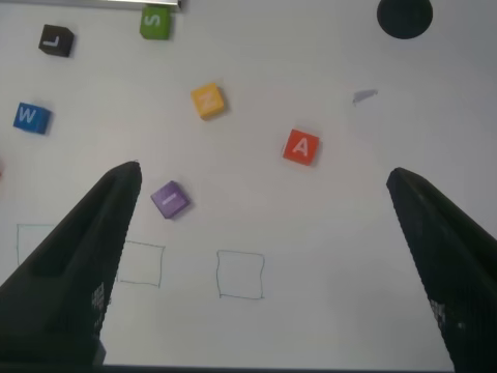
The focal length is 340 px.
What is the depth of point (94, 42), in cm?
39.6
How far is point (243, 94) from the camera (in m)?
0.375
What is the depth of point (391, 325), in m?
0.340
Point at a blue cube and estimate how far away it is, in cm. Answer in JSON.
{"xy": [31, 118], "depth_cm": 37.7}
